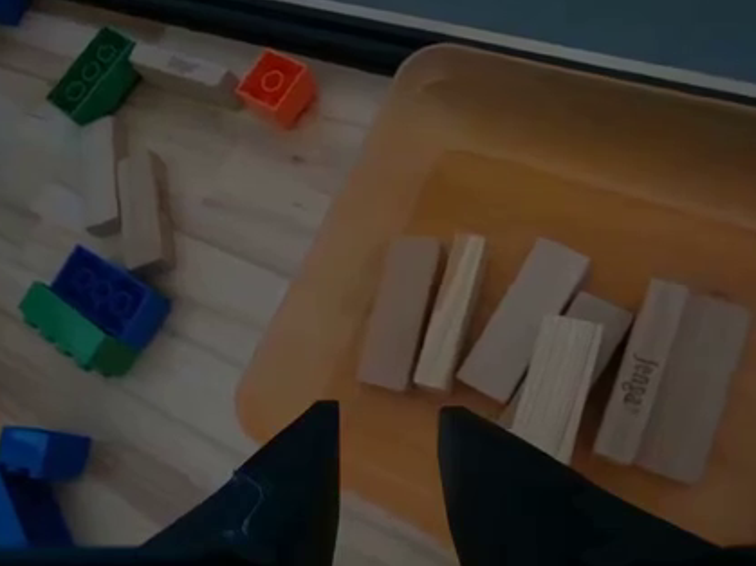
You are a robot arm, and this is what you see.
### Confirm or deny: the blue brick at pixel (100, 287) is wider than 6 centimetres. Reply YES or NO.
NO

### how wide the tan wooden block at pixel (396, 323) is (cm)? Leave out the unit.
2.5

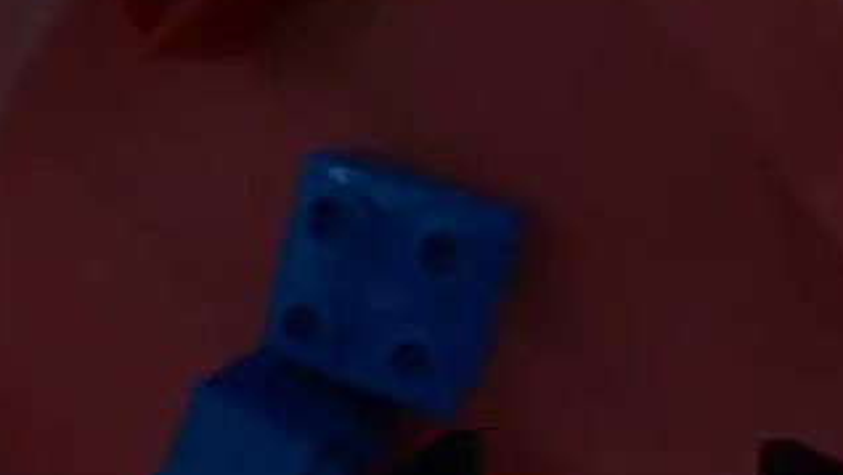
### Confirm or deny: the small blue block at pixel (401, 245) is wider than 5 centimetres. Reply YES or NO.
NO

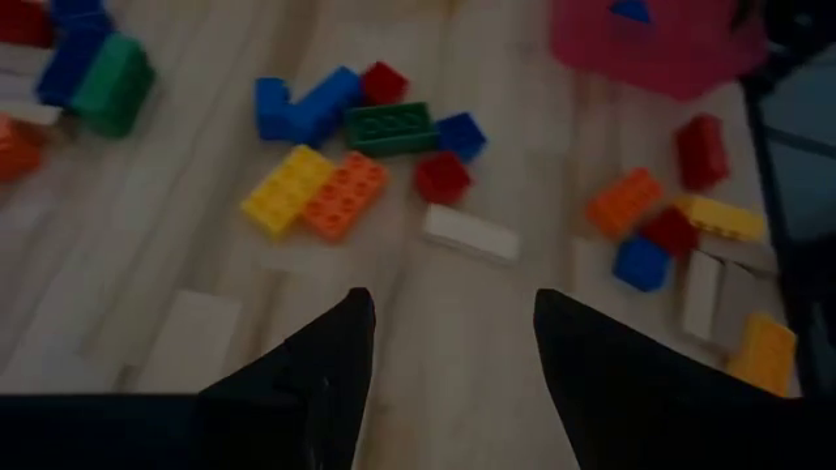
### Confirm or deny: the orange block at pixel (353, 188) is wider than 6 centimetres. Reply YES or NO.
NO

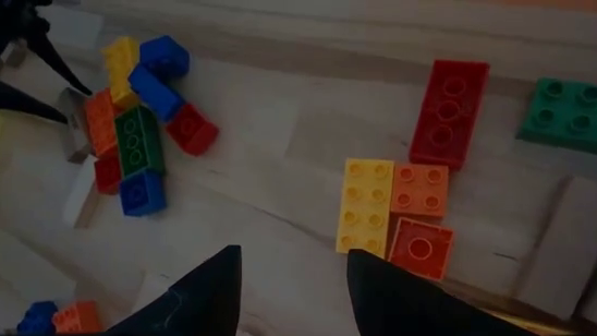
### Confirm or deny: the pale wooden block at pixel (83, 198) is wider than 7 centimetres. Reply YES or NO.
NO

